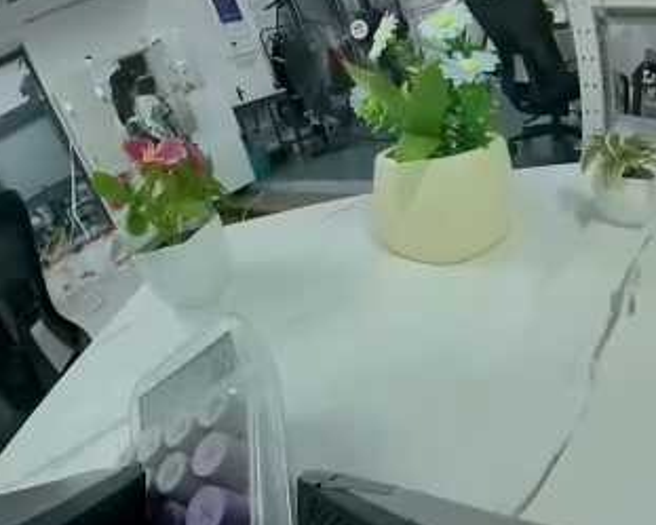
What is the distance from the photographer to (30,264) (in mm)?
660

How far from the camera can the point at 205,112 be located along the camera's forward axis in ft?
8.63

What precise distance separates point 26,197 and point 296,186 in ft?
8.65

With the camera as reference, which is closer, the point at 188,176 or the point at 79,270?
the point at 188,176

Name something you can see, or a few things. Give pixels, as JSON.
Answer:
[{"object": "calculator", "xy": [205, 492]}]

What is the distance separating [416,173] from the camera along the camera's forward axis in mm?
222

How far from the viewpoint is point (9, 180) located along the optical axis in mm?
2063

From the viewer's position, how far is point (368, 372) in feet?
0.59

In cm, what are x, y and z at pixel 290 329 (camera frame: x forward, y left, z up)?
(22.3, 2.6, -4.8)

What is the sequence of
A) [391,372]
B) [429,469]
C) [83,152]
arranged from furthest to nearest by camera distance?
[83,152]
[391,372]
[429,469]

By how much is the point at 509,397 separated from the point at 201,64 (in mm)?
3756

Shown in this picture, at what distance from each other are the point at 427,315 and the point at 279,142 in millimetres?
3854

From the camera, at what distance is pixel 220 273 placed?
0.927 ft

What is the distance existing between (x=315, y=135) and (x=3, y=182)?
11.682ft

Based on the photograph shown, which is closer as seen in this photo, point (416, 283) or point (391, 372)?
point (391, 372)

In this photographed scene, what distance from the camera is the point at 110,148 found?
7.306ft

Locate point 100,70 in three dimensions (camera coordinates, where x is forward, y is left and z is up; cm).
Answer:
(201.4, 170.2, 168.3)

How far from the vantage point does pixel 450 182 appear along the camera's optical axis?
0.698ft
